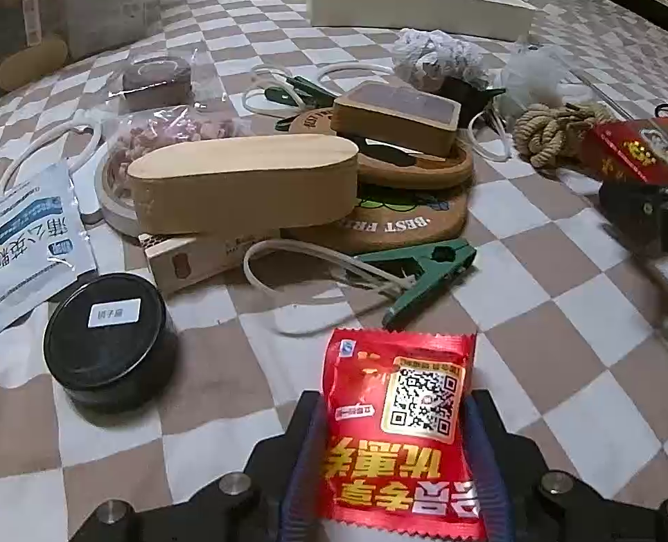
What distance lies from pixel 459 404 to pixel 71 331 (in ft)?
0.42

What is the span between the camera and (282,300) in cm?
15.8

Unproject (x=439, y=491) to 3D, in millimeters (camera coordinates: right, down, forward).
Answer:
(28, 61, 103)

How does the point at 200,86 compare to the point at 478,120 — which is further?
the point at 200,86

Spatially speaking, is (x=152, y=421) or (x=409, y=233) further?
(x=409, y=233)

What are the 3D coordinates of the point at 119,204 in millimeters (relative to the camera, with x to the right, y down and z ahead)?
(-99, -31, 177)

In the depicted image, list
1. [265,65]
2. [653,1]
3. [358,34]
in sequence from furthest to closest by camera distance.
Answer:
[653,1] > [358,34] > [265,65]

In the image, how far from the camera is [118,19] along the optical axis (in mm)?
382

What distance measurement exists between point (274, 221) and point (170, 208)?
3.9 cm

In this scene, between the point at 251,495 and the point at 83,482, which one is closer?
the point at 251,495

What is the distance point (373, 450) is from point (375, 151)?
134mm

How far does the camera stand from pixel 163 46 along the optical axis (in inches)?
14.45

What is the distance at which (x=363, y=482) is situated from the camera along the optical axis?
0.356 feet

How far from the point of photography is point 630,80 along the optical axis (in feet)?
1.32

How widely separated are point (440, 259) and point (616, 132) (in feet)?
0.42

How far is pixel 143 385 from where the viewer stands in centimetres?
12.5

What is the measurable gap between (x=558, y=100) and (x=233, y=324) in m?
0.25

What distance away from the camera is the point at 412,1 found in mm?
393

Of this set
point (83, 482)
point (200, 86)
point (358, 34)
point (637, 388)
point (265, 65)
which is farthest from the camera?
point (358, 34)

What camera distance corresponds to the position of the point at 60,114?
272 mm

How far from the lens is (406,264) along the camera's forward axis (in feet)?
0.53

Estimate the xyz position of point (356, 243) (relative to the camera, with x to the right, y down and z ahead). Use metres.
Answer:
(0.009, -0.011, 0.165)

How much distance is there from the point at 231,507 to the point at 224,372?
6.9 cm
